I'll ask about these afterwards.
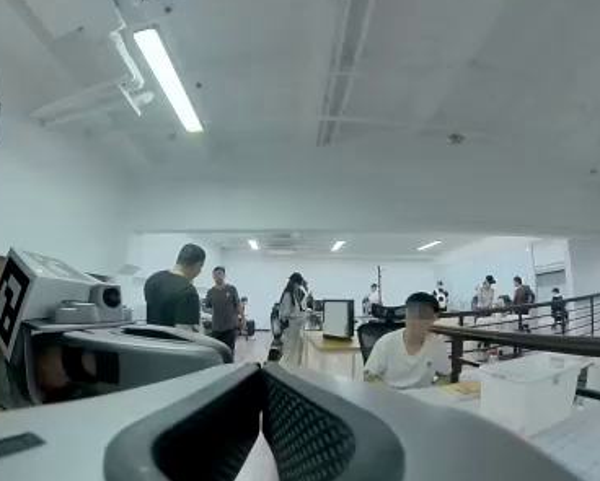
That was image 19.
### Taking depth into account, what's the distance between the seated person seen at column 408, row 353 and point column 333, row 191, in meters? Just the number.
2.44

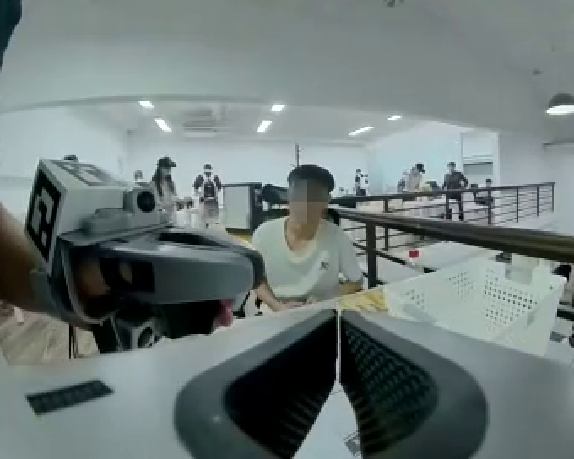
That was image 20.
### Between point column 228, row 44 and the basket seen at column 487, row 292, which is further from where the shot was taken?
point column 228, row 44

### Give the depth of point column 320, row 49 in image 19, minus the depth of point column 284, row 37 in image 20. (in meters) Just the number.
-0.39

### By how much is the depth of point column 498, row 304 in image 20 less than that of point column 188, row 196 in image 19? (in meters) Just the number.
2.82

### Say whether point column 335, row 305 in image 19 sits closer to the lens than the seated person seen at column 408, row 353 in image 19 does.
No.

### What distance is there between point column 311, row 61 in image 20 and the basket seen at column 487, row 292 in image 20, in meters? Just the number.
2.95

